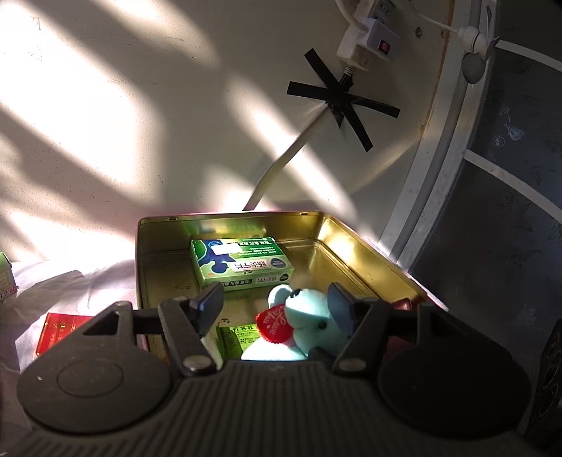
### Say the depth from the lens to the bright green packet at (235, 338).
About 23.6 cm

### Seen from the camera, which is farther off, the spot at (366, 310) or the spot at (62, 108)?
The spot at (62, 108)

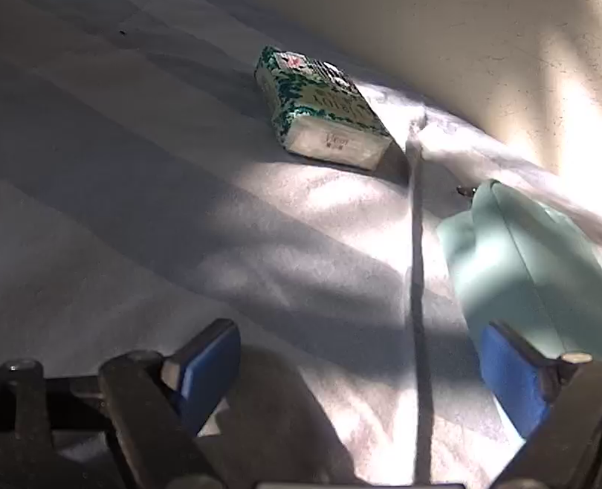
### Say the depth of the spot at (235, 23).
About 37.0 cm

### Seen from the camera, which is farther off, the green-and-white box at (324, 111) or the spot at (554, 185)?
The spot at (554, 185)

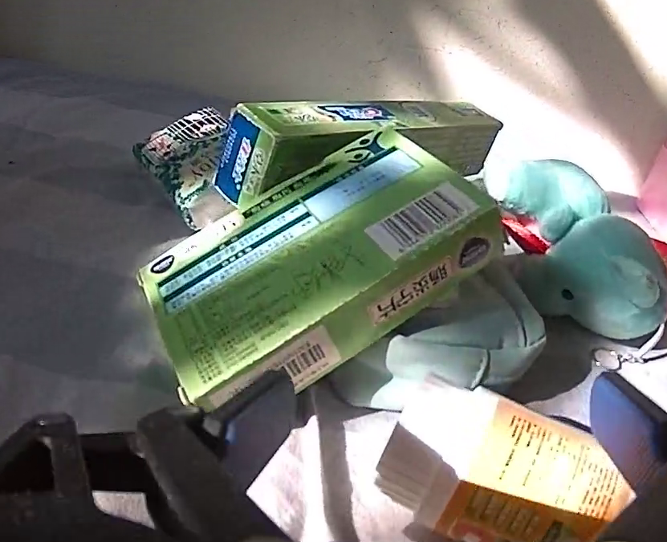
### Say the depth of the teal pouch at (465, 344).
About 22.5 cm

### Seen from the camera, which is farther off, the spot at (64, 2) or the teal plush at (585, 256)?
The spot at (64, 2)

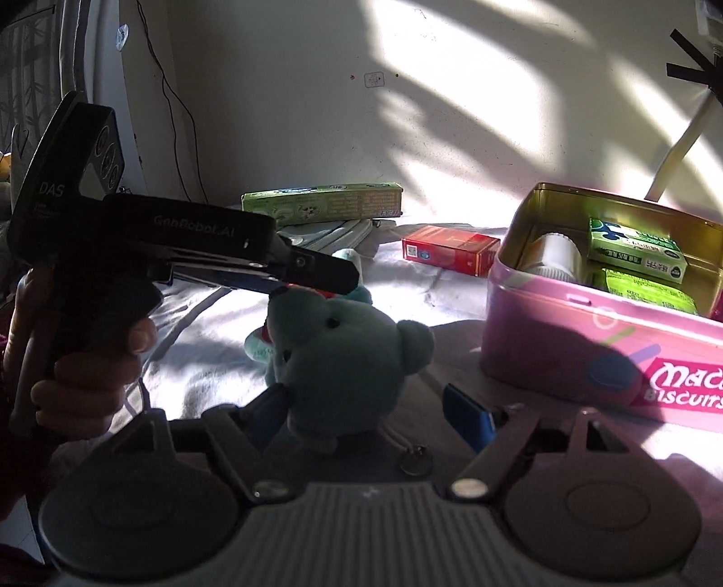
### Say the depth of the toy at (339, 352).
About 13.5 cm

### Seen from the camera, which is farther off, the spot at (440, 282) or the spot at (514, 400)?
The spot at (440, 282)

